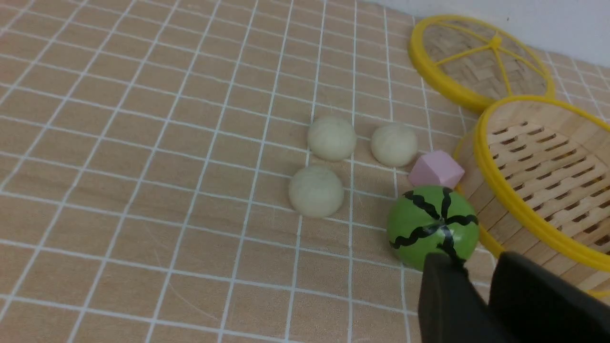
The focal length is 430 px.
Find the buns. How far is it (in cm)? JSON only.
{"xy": [316, 190], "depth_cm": 37.4}
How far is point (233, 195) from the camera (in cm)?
39.1
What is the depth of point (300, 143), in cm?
45.2
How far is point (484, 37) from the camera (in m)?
0.630
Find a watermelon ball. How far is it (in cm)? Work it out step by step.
Pixel: (433, 227)
Endpoints: (387, 234), (477, 219)
Apparent size = √((477 − 387)² + (234 − 219)²) = 91 px
Real size ≈ 7.2 cm
Distance = focal length × real size / apparent size = 430 × 7.2 / 91 = 34.0 cm
